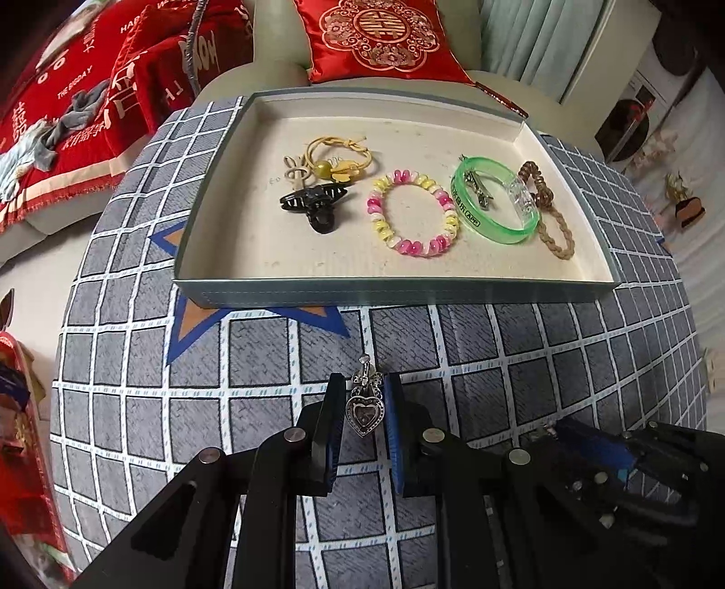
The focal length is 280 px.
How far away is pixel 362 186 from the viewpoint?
18.3cm

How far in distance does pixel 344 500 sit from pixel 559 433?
5.16 inches

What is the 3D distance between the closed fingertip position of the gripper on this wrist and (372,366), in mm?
11

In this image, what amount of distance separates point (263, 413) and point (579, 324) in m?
0.219

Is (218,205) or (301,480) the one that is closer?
(301,480)

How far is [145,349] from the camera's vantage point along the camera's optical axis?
0.427 feet

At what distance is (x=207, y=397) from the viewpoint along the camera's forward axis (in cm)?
12.6

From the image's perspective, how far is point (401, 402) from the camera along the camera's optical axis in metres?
0.097

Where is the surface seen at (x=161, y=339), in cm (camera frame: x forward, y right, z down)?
(13.4, -12.2, 1.8)

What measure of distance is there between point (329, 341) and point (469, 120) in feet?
0.869

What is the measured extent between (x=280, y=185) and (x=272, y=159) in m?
0.036

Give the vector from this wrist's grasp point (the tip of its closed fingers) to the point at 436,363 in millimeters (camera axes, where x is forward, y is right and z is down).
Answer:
(14, 38, -6)

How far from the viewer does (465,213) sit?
0.573 ft

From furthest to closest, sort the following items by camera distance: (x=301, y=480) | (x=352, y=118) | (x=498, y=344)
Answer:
(x=352, y=118)
(x=498, y=344)
(x=301, y=480)

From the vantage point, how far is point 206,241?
0.466ft

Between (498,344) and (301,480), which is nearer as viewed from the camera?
(301,480)

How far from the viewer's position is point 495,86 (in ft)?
1.779

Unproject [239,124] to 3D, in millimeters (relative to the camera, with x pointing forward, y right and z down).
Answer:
(173, -103, -151)

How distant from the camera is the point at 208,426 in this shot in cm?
12.0

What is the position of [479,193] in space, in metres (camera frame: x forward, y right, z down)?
(0.186, 0.086, -0.088)

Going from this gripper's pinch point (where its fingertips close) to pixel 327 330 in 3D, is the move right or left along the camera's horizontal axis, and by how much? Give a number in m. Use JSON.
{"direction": "left", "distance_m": 0.020}

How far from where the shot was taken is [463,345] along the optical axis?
0.492 feet

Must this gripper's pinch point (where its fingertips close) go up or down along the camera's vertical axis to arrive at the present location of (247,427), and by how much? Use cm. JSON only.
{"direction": "down", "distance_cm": 2.4}

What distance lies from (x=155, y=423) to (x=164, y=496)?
0.316 feet

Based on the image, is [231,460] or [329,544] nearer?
[231,460]

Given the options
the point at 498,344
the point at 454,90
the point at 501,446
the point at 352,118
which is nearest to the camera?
the point at 501,446

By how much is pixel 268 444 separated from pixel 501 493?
0.070 metres
